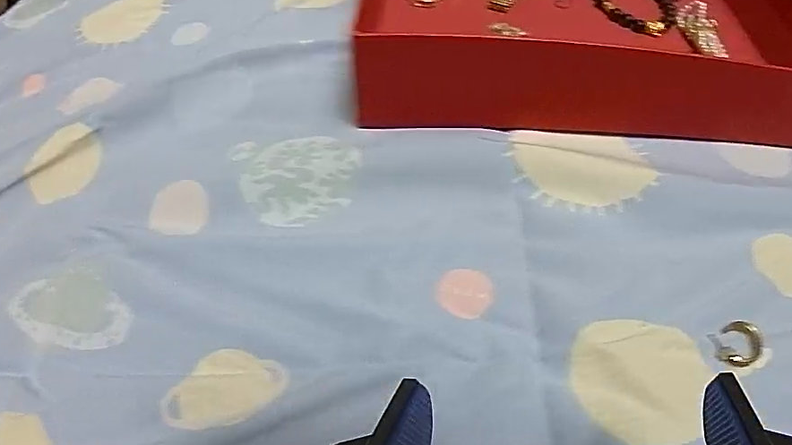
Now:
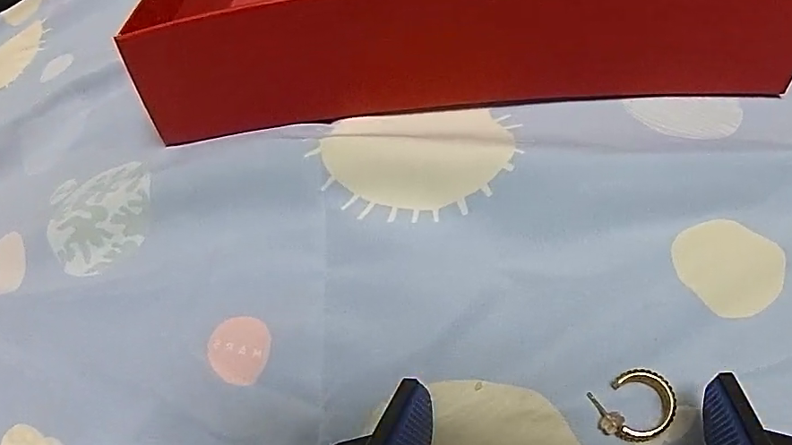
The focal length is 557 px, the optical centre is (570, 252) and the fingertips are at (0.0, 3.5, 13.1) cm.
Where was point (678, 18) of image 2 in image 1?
[752, 91]
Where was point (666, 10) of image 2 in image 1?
[744, 85]
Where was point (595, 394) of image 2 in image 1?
[713, 335]
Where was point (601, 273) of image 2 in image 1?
[711, 260]
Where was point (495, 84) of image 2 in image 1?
[633, 122]
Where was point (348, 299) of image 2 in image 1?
[542, 262]
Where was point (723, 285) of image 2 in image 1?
[784, 275]
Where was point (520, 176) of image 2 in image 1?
[659, 191]
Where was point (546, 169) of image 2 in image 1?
[671, 188]
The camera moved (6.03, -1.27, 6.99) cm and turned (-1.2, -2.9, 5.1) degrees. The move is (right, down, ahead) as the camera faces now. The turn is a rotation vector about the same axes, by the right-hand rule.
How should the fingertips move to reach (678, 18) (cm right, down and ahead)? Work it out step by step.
In image 1: (752, 91)
Lens distortion: too large to triangulate
Estimated depth ≈ 16.7 cm
Right of the camera ≈ 3.5 cm
Down from the camera ≈ -7.6 cm
Offset = (right, down, depth) - fingertips = (3.5, -7.6, 16.7) - (0.0, 3.5, 13.1) = (3.5, -11.1, 3.6) cm
Between the fingers? no
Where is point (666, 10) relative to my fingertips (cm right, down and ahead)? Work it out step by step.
In image 1: (744, 85)
Lens distortion: too large to triangulate
Estimated depth ≈ 16.3 cm
Right of the camera ≈ 3.0 cm
Down from the camera ≈ -7.7 cm
Offset = (right, down, depth) - fingertips = (3.0, -7.7, 16.3) - (0.0, 3.5, 13.1) = (3.0, -11.2, 3.2) cm
Between the fingers? no
